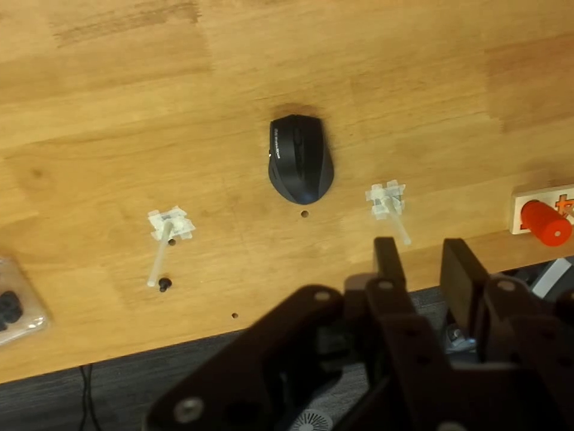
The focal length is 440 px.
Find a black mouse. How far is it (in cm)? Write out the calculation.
Location: (300, 156)
Opposite edges: (301, 115), (301, 203)
Span in the image = 203 - 115 = 88 px
Physical span ≈ 9.5 cm
Depth = focal length · physical span / span in the image = 440 · 9.5 / 88 = 47.5 cm
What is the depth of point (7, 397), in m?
1.59
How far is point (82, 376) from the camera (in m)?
1.59
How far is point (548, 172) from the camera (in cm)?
53.7
